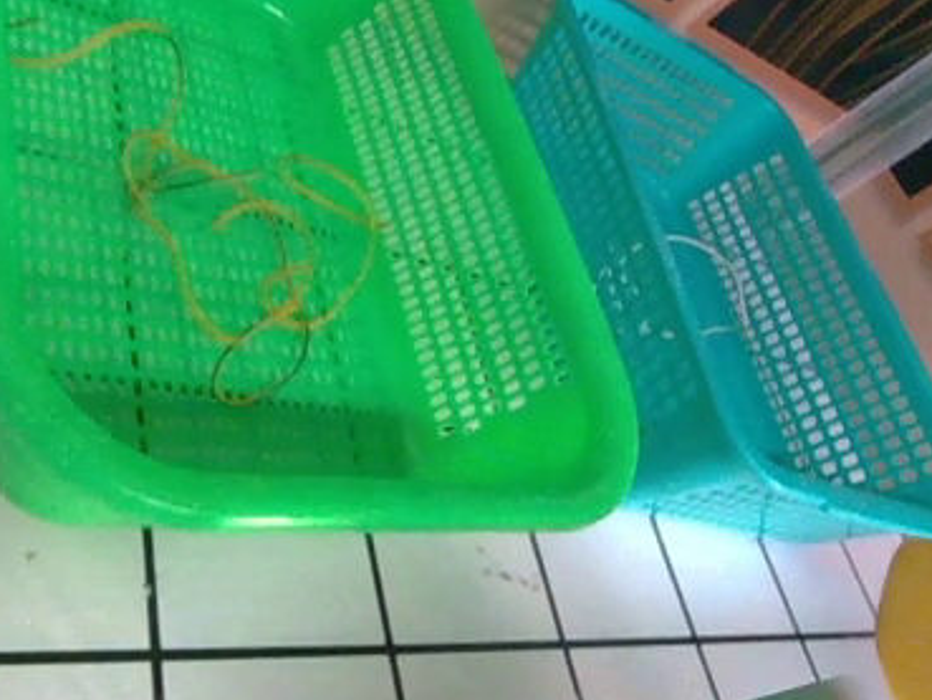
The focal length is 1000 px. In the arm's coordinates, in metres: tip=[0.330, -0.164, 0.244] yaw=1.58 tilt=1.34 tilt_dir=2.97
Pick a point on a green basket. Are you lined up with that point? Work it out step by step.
Green basket: at (322, 483)
Spot straight below the gripper: below the picture
Offset right in the picture ~ 0.082 m
Offset up in the picture ~ 0.108 m
Picture right, in the arm's axes = (cos(yaw), sin(yaw)) = (cos(1.58), sin(1.58)) = (-0.009, 1.000)
Picture up, in the arm's axes = (-sin(yaw), cos(yaw)) = (-1.000, -0.009)
Move = offset right * picture right + offset up * picture up = 0.082 * (-0.009, 1.000) + 0.108 * (-1.000, -0.009) = (-0.109, 0.081) m
Goal = tip + move = (0.330, -0.164) + (-0.109, 0.081) = (0.221, -0.083) m
Distance to move = sqrt((-0.109)**2 + 0.081**2) = 0.136 m
Lined up (within 0.02 m)? 0.136 >= 0.02, so no
